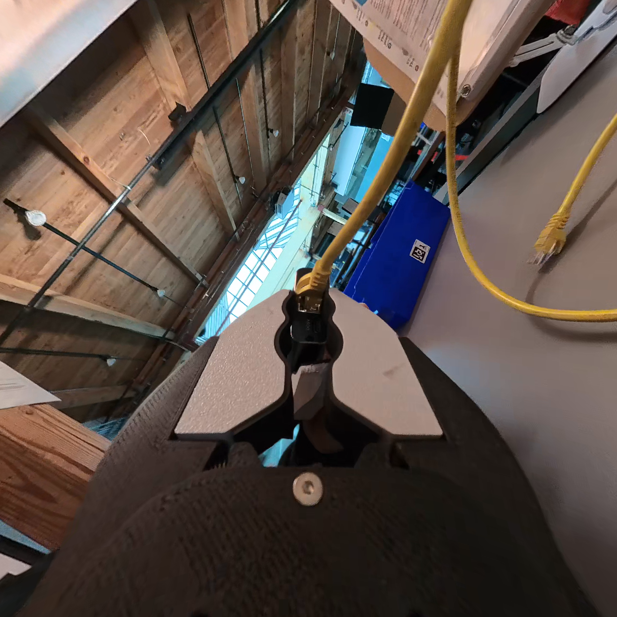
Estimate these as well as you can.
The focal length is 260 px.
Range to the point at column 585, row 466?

About 0.113 metres.

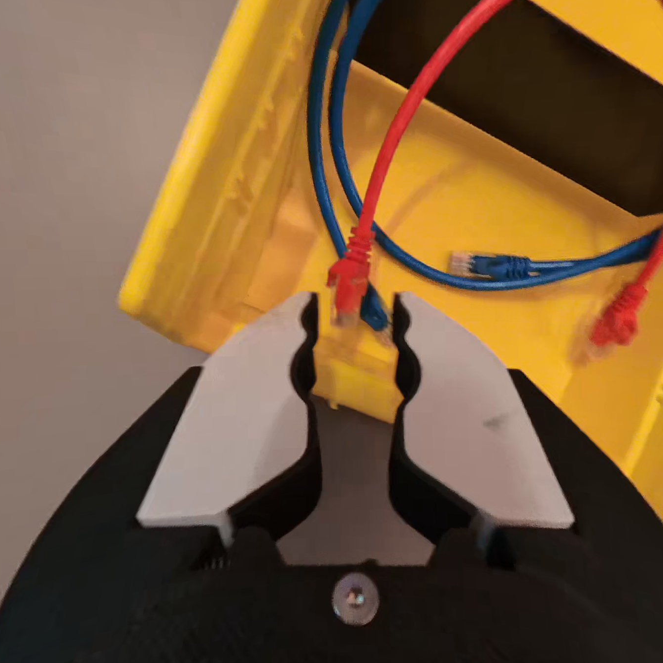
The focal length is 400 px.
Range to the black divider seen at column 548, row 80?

About 0.150 metres.

